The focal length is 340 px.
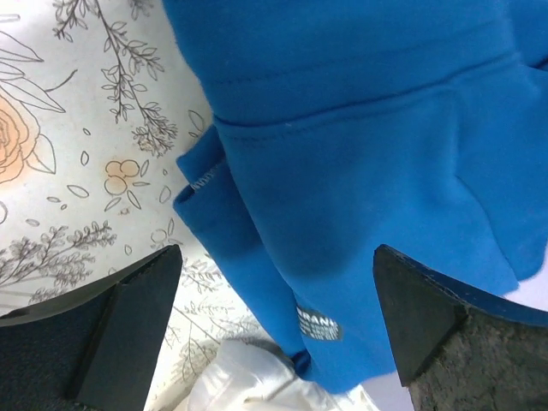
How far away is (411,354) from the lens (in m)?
0.106

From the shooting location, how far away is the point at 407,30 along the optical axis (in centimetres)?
12.6

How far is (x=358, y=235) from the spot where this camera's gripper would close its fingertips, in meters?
0.043

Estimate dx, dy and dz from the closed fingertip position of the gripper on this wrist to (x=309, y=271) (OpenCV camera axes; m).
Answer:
(0.016, 0.011, 0.013)

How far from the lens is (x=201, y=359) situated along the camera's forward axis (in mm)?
249

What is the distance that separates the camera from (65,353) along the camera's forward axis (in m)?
0.070

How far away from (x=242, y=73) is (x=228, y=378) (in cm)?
19.9

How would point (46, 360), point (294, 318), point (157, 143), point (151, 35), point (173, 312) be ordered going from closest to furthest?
1. point (46, 360)
2. point (151, 35)
3. point (157, 143)
4. point (173, 312)
5. point (294, 318)

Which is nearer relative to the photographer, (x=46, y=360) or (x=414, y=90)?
(x=46, y=360)

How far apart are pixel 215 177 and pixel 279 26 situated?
64mm

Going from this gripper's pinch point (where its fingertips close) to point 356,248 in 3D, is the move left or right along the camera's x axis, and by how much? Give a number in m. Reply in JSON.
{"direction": "right", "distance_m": 0.040}

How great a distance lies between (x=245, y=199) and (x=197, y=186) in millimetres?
21

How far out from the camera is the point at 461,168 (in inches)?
7.55

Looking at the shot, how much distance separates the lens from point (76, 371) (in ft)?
0.242

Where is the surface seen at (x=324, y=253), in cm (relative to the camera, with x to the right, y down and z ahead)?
(2.3, 2.1, 15.9)

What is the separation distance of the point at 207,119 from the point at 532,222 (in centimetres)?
24.0

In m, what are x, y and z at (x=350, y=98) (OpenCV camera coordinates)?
(0.028, -0.043, 0.128)

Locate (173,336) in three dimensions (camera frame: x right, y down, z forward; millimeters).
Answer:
(-68, 83, 218)

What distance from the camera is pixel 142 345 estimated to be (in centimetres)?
10.8

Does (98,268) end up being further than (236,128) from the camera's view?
Yes

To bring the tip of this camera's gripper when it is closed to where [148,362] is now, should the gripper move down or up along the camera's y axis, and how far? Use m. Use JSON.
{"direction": "down", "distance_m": 0.034}

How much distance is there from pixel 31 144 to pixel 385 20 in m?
0.136

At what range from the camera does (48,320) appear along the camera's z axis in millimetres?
67

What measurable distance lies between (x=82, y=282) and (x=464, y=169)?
214 millimetres

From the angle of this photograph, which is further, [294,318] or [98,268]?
[294,318]

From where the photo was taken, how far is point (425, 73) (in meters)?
0.135

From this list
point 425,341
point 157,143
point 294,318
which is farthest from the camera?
point 294,318
